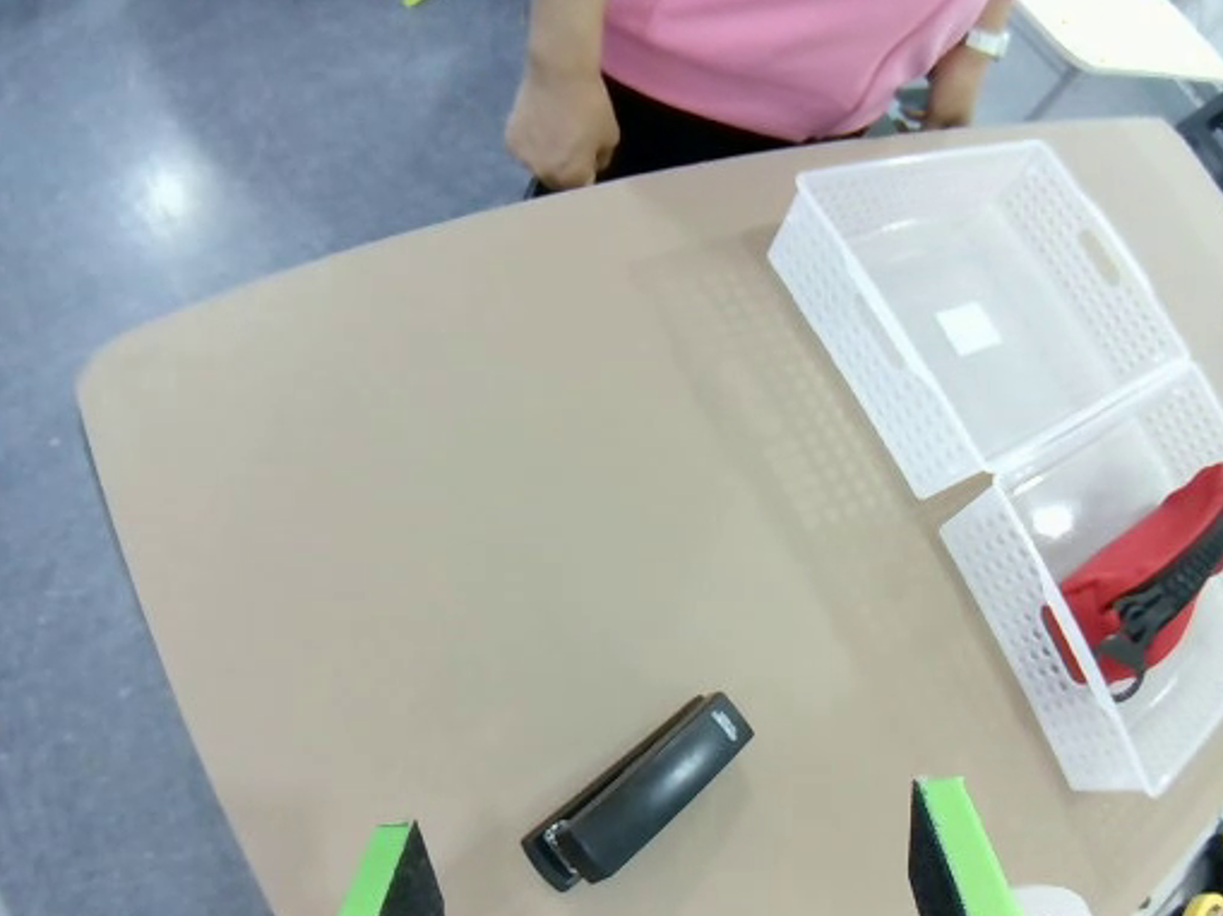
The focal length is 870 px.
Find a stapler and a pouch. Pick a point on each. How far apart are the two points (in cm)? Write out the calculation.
Stapler: at (640, 789), depth ~ 37.9 cm
Pouch: at (1147, 585), depth ~ 45.1 cm
Gap across the image ~ 32.1 cm
Depth gap = 45.1 - 37.9 = 7.2 cm
Total distance = sqrt(gap across the image**2 + depth gap**2) = sqrt(32.1**2 + 7.2**2) = 32.9 cm
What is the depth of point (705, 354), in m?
0.517
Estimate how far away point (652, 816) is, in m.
0.376
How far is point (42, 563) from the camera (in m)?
1.187
